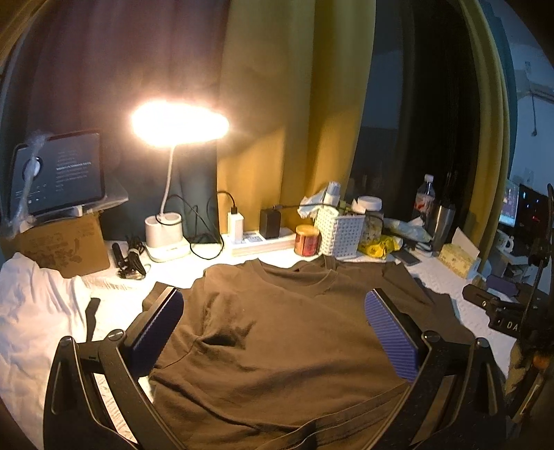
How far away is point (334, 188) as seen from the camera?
47.2cm

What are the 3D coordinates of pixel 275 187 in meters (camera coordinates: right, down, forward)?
(0.000, -0.095, 0.495)

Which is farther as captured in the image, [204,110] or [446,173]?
[446,173]

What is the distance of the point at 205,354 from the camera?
0.223m

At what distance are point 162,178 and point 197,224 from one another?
147 mm

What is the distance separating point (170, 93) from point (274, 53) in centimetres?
22.0

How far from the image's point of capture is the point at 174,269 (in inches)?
15.50

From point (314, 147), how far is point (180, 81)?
344 millimetres

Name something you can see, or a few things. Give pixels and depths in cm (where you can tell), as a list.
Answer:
- white crumpled cloth (32, 311)
- lit white desk lamp (172, 139): 30.7 cm

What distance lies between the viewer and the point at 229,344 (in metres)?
0.248

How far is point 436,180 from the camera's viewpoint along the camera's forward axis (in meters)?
0.841

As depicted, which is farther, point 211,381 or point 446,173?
point 446,173

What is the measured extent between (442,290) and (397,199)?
62.7 centimetres

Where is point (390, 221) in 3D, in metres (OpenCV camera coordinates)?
(0.316, -0.019, 0.524)

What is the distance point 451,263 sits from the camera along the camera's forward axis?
0.449 meters

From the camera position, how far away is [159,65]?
270 mm

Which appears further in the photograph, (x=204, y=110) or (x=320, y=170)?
(x=320, y=170)

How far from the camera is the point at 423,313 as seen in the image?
30.2 cm
